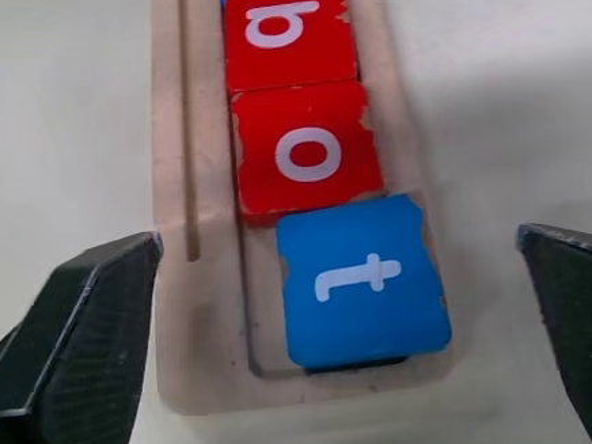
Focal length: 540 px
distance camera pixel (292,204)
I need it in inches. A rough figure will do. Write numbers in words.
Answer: five inches
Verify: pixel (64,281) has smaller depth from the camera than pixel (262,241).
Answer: yes
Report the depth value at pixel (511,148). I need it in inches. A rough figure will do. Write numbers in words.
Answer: five inches
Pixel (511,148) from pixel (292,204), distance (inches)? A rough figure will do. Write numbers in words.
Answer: two inches
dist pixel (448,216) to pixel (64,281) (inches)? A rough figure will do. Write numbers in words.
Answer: three inches
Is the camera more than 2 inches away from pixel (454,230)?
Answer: yes
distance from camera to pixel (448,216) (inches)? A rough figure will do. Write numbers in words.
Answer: five inches
